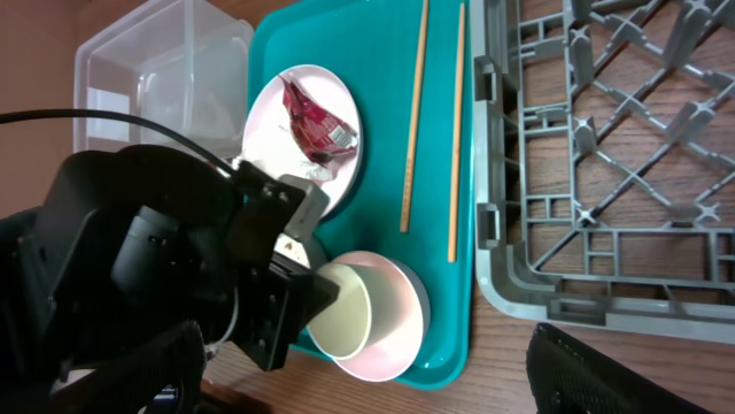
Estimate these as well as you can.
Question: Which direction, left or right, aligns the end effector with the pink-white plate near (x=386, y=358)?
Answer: Right

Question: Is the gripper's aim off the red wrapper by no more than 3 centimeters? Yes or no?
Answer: No

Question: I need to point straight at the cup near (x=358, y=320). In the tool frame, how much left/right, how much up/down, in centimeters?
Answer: Left 0.5 centimeters, then down 13.5 centimeters

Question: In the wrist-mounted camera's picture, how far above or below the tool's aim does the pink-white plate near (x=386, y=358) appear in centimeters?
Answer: Down 20.3 centimeters

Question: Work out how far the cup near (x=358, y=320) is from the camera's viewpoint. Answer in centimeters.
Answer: 29.6 centimeters

